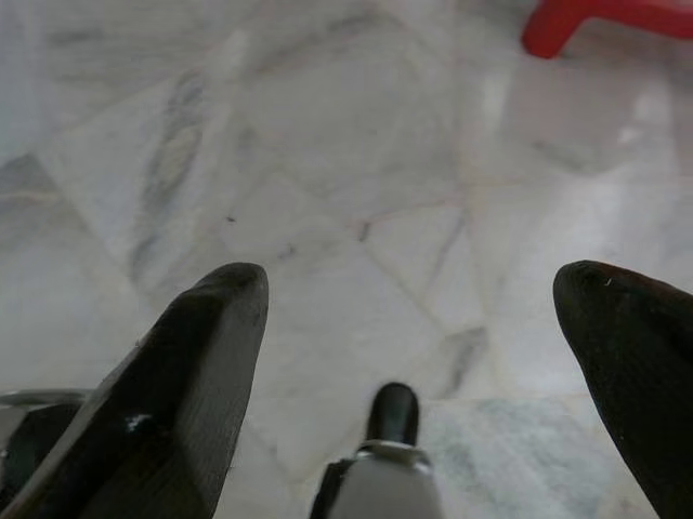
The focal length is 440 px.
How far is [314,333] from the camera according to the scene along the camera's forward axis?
2.211ft

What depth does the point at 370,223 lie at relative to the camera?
69.6 centimetres

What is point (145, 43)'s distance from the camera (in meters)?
0.837

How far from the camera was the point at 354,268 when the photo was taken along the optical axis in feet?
2.235

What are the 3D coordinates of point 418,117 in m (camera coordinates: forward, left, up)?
(0.744, -0.127, 0.237)

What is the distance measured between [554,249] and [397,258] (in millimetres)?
237

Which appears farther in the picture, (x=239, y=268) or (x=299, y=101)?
(x=299, y=101)

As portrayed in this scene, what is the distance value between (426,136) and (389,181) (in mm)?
101

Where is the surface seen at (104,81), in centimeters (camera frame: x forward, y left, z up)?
(83.4, 45.6, 33.5)

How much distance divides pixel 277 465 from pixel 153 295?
338mm

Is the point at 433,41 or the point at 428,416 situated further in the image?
the point at 433,41

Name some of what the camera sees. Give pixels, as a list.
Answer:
- red stool leg (557,26)

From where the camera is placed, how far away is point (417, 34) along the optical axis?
2.636 ft

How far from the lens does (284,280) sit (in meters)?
0.691

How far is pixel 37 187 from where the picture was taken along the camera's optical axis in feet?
2.697

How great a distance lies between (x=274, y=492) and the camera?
64.1 centimetres

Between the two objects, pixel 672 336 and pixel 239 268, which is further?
pixel 239 268

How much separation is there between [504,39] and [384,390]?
26.12 inches
